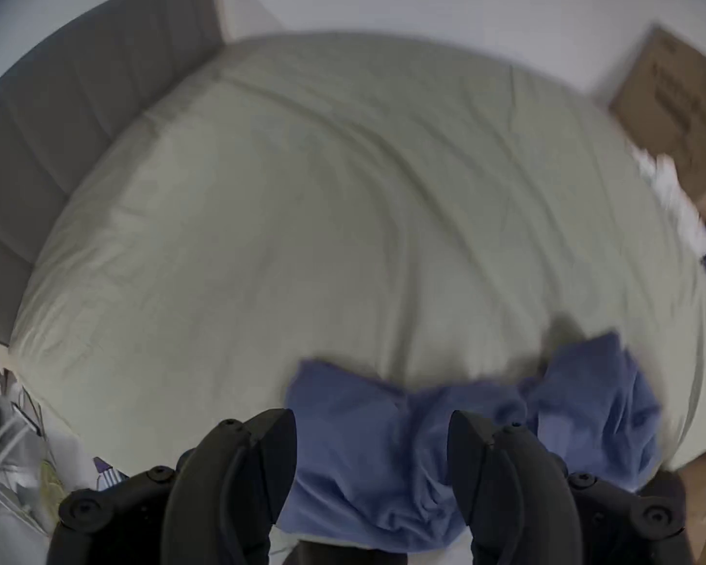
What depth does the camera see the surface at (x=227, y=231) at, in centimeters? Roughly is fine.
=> 31 cm
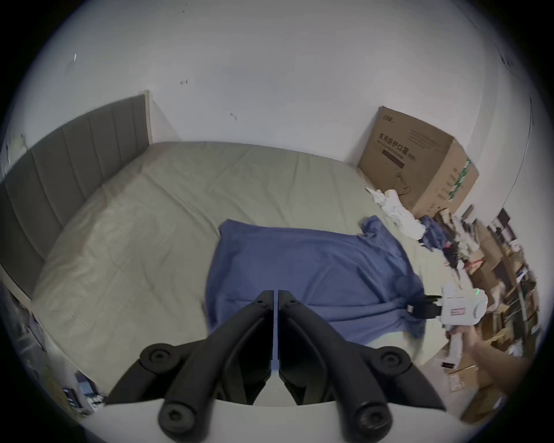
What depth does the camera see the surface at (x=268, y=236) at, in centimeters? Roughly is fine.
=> 43 cm
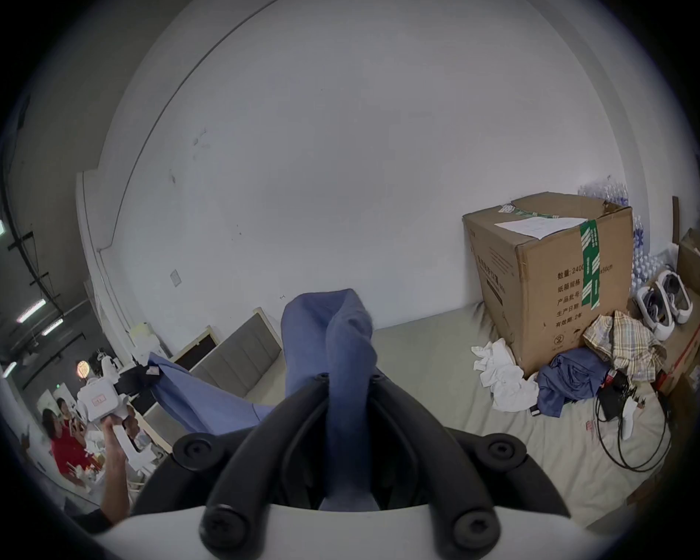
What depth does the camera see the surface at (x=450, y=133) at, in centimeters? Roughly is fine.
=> 80 cm
